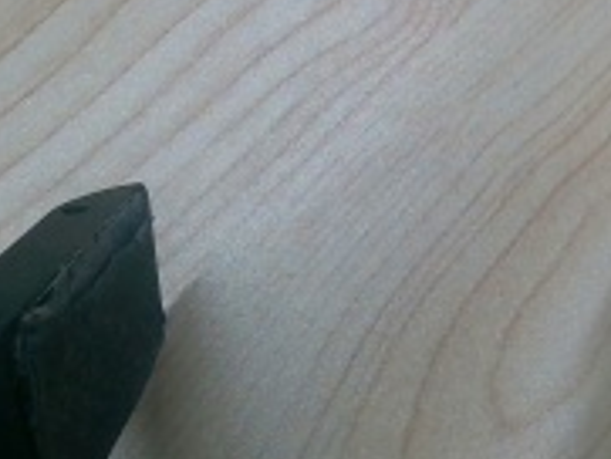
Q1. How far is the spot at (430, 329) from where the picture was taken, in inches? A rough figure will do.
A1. 4 in.

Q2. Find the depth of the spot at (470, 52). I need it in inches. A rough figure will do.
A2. 5 in.

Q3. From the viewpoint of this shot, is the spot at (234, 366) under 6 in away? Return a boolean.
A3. True

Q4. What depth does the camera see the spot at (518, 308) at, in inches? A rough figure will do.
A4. 4 in.

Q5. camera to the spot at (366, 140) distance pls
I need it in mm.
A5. 116 mm.

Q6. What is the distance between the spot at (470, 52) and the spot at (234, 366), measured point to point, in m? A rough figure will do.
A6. 0.06 m.

